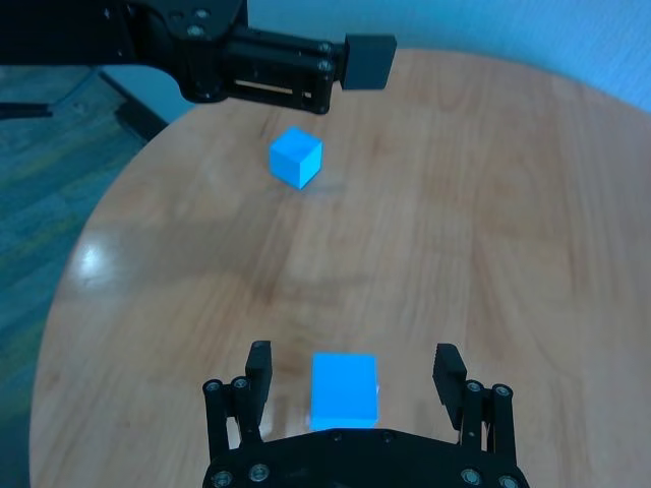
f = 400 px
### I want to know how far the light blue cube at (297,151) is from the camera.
I'd estimate 0.308 metres.

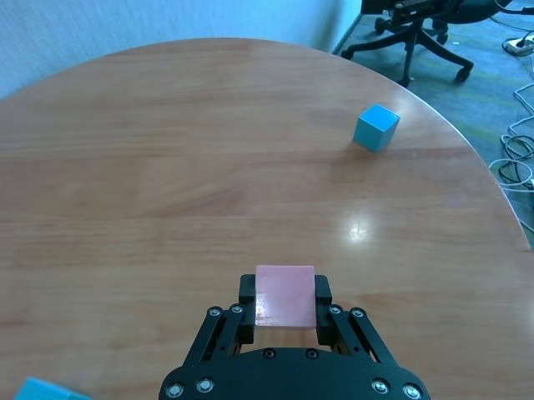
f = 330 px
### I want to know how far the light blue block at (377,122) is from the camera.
I'd estimate 0.317 metres.

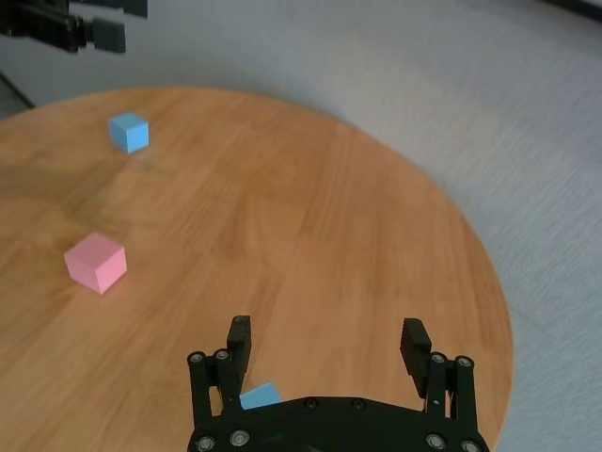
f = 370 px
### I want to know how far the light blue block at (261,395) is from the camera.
I'd estimate 0.239 metres.

